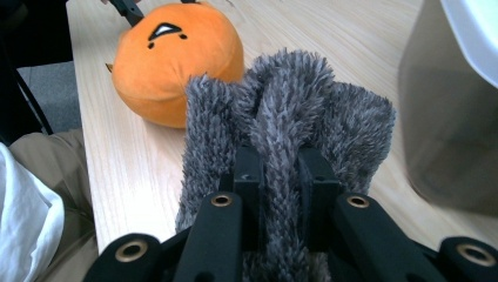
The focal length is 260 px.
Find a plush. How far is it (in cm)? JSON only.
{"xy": [182, 45], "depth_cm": 20.1}
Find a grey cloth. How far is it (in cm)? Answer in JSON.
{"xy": [288, 109], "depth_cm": 8.1}
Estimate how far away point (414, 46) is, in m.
0.273
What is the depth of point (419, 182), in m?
0.209
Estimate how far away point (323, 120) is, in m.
0.092
